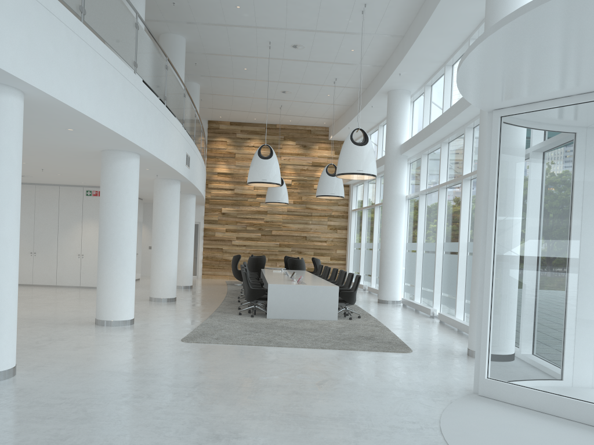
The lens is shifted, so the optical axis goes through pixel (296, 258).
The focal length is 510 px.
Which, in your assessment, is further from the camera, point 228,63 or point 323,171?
point 323,171

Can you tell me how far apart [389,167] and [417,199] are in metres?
1.20

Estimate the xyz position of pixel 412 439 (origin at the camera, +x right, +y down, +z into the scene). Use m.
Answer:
(0.95, 1.50, 4.26)

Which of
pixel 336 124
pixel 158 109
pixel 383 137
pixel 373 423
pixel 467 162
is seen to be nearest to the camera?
pixel 373 423

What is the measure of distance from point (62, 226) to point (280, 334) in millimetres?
9675

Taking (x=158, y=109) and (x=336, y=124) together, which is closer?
(x=158, y=109)

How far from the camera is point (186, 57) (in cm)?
1436

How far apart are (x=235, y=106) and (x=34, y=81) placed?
1449 cm

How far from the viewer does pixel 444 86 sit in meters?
12.4

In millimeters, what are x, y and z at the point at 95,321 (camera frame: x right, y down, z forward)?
(-3616, 1145, 9228)

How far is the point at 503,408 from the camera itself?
520cm

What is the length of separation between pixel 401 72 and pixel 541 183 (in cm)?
900

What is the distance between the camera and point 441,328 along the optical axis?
1048cm

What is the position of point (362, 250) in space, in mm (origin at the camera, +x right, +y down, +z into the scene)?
(2586, -320, 20381)

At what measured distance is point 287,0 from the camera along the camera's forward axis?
10806 millimetres

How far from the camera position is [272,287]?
424 inches

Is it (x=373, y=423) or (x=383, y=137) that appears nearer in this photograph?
(x=373, y=423)

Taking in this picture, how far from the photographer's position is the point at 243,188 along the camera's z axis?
21858 millimetres

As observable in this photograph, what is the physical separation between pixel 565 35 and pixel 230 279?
19077mm

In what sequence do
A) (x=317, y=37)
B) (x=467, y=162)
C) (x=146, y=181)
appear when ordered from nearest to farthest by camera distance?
(x=467, y=162), (x=317, y=37), (x=146, y=181)

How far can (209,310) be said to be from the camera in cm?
1168

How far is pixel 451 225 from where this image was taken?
12012 mm

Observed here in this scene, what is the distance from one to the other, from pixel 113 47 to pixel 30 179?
28.6ft
